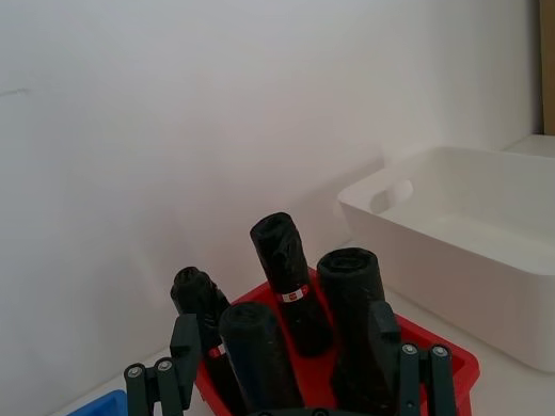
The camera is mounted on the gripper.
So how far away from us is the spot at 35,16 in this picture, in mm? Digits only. 399
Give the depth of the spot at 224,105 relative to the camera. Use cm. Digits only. 51.8
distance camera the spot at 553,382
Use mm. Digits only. 371
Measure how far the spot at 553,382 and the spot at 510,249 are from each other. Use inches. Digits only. 7.9
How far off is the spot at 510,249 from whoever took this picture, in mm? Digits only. 537
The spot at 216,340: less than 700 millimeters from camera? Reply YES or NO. YES
